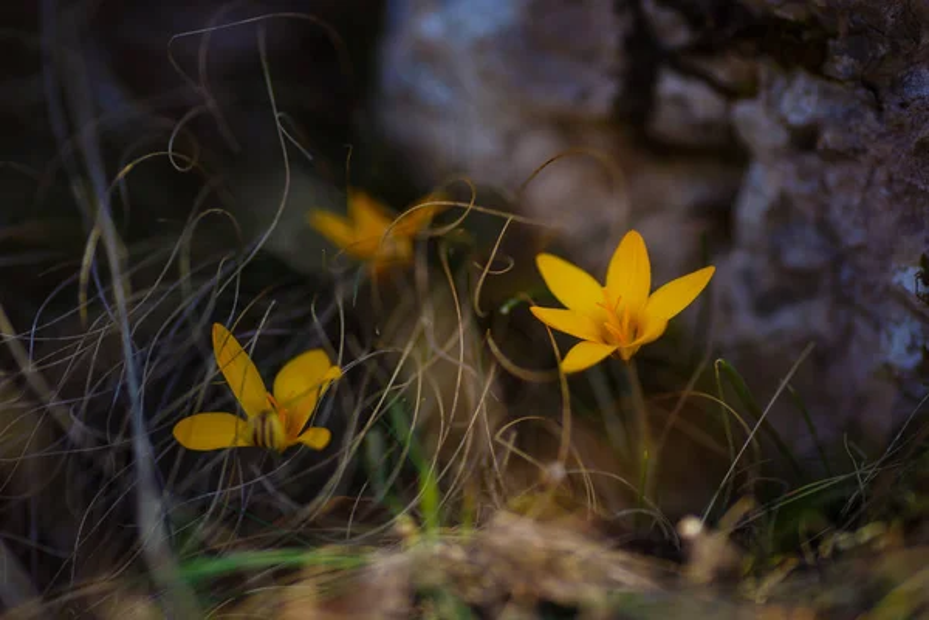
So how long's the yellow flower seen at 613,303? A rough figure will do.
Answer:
2 inches
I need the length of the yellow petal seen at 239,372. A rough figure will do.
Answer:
1 inch
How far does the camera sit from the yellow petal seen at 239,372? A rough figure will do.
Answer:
14 inches
